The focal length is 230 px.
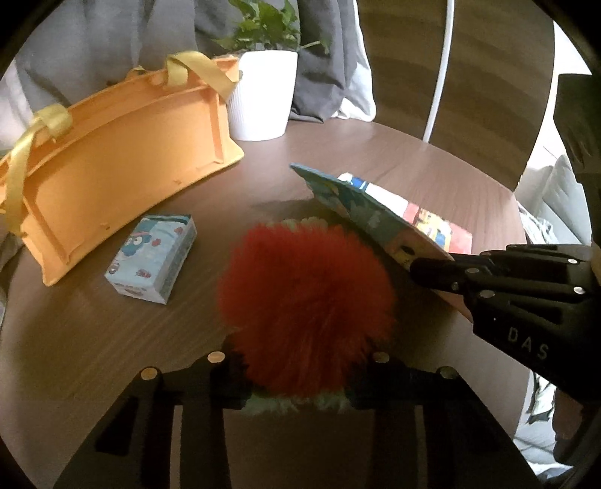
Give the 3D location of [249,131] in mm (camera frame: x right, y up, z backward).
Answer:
(-77, 197, -324)

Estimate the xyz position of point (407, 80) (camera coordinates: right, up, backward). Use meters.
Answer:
(0.243, 0.388, -0.360)

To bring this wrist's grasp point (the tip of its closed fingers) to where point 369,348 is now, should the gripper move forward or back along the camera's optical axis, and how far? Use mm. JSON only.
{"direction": "back", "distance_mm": 50}

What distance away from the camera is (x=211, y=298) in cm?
14.8

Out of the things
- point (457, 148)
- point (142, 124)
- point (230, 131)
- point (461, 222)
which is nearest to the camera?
point (142, 124)

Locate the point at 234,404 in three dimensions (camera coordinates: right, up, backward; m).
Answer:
(-0.022, -0.051, -0.065)

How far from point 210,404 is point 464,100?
1.899ft

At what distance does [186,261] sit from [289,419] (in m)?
0.13

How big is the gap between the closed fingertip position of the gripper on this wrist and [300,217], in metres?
0.10

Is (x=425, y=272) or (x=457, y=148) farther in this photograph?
(x=457, y=148)

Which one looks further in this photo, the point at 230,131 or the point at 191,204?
the point at 230,131

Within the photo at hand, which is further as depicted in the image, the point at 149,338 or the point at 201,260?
the point at 201,260

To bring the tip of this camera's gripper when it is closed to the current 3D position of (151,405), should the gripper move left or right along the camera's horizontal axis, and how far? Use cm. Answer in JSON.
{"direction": "left", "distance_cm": 4.4}

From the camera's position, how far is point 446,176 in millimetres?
310

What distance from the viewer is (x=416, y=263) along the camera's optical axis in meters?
0.13

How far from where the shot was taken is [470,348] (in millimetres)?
125

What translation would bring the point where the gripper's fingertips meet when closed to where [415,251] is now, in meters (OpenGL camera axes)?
(0.076, 0.038, -0.005)

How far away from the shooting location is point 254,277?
7.8 centimetres

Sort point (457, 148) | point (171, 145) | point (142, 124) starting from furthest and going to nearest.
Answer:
point (457, 148) → point (171, 145) → point (142, 124)

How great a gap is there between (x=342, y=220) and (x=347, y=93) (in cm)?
43.1

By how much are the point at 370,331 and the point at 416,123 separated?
0.53m

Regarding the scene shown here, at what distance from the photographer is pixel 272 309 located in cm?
7.5

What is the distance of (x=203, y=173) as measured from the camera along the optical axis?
0.761 feet

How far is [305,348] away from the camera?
0.236ft

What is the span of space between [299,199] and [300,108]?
32.3 cm

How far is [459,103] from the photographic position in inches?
12.38

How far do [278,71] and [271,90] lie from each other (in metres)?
0.03
